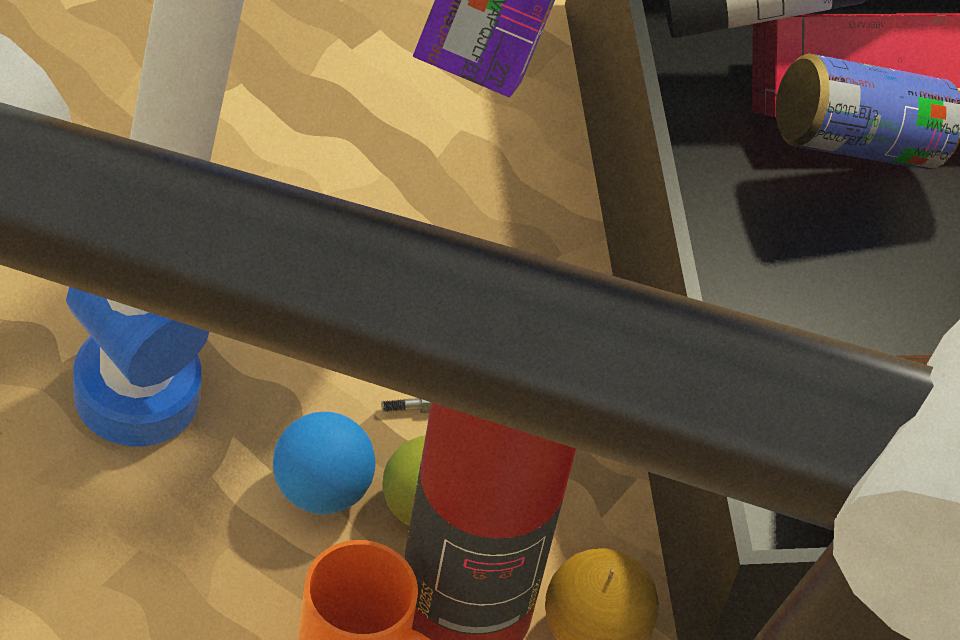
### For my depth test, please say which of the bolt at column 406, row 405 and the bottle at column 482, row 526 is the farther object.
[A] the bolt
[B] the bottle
A

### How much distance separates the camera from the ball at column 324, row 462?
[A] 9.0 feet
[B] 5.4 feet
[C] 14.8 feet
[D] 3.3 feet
B

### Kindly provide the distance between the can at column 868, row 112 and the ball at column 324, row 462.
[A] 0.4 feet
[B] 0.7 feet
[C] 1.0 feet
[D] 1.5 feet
D

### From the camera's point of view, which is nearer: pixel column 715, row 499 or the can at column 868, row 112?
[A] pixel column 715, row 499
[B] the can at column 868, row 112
A

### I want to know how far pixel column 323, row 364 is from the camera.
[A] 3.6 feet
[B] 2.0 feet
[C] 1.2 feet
A

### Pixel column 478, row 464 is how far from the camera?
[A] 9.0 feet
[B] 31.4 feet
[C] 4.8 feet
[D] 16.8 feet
C

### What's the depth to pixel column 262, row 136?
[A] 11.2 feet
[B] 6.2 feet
B

